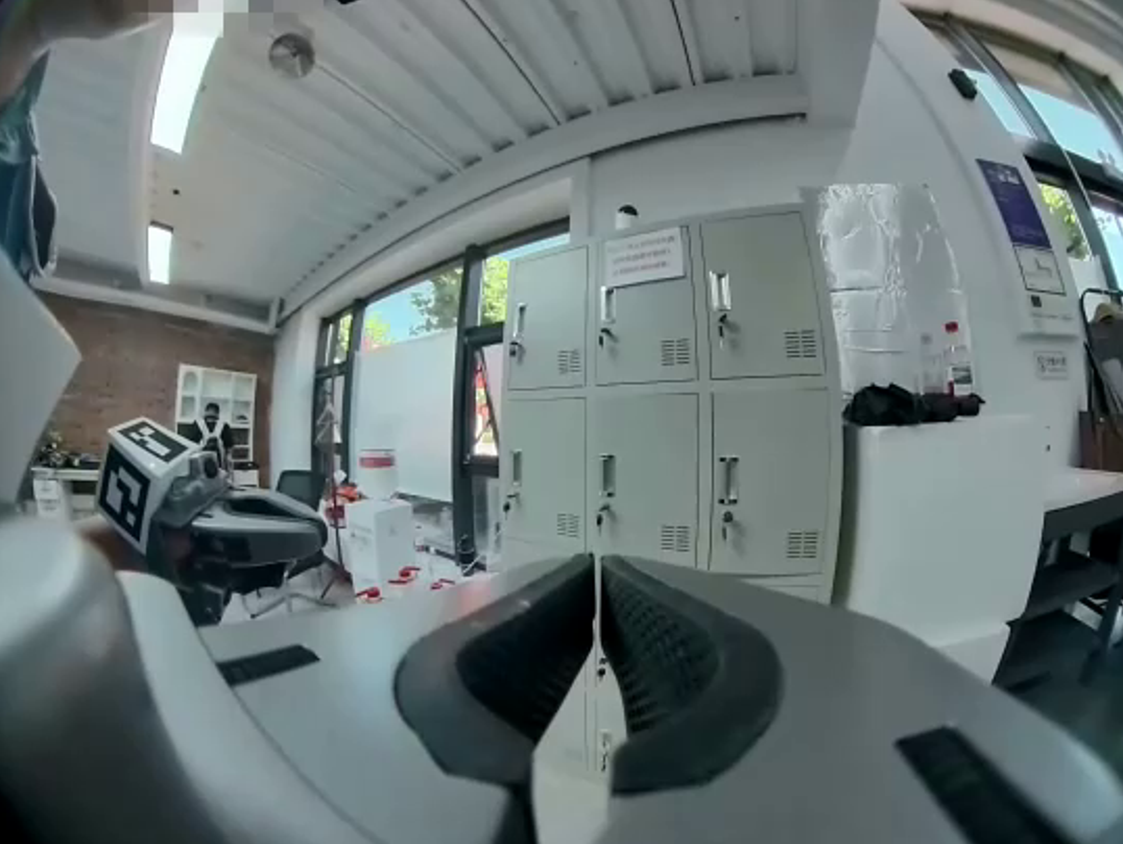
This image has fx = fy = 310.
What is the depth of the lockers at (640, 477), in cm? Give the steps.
Actual span ≈ 24.0 cm
Endpoints: (604, 477), (698, 477)
Span in the image = 698 - 604 = 94 px
Distance = focal length × actual span / span in the image = 310 × 24.0 / 94 = 79.1 cm
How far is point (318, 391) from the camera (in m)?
2.972
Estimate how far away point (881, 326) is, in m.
0.645
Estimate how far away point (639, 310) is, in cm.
83.0
